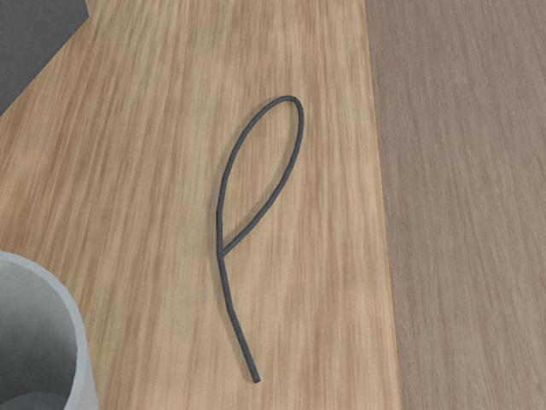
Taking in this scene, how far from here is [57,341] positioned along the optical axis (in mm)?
257

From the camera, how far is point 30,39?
40.7cm

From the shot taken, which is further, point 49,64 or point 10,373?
point 49,64

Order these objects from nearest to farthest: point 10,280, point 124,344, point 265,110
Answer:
1. point 10,280
2. point 124,344
3. point 265,110

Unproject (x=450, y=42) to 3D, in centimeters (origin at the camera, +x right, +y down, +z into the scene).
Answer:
(42.6, -39.1, 156.4)

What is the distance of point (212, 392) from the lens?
0.31m

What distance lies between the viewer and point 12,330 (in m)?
0.26

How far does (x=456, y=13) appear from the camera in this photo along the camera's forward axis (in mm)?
1628

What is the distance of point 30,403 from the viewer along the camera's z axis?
0.30 m

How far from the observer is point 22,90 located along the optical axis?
0.42 metres

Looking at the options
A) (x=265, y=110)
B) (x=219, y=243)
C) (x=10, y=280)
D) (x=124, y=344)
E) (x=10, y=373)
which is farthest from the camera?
(x=265, y=110)

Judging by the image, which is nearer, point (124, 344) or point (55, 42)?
point (124, 344)

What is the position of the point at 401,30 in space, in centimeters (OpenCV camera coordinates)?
(31.3, -42.5, 158.5)

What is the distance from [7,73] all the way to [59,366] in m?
0.20

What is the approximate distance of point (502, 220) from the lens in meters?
1.27

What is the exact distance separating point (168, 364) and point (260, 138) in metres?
0.15

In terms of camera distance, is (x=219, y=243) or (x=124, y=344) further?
(x=219, y=243)

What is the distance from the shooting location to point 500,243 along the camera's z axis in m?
1.24

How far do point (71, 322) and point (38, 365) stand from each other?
7.5cm

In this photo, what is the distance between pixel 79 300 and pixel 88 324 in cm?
1.5

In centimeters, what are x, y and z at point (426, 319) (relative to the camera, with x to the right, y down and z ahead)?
(27.0, 20.1, 114.1)

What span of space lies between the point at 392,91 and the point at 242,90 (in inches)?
43.17
